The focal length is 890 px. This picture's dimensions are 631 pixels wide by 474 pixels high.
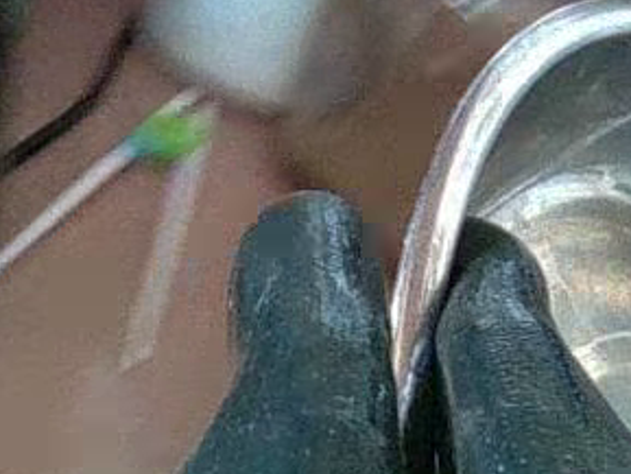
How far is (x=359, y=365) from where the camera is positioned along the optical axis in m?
0.070

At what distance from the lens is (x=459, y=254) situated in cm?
9.1

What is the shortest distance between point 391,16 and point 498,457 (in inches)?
10.36

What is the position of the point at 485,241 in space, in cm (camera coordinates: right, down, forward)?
(1.8, 0.0, 9.2)

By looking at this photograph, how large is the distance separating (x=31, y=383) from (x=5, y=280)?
40mm

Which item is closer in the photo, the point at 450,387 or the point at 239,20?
the point at 450,387

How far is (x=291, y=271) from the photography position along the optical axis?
0.084 m

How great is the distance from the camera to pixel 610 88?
15.1cm

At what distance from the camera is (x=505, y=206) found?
0.156m

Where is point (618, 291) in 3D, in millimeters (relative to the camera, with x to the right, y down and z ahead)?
(61, 11, 174)

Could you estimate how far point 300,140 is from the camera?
1.188ft

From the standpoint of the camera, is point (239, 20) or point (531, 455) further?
point (239, 20)

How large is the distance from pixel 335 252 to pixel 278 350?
1.7 cm

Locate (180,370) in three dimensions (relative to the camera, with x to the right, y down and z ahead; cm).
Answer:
(-4.0, 4.0, 26.6)

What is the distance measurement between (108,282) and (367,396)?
0.228 meters

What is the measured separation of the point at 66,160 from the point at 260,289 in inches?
10.11

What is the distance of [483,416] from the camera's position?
0.066 m

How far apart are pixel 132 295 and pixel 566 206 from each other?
0.524 ft

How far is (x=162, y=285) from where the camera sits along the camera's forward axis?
291mm

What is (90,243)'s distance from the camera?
0.295m
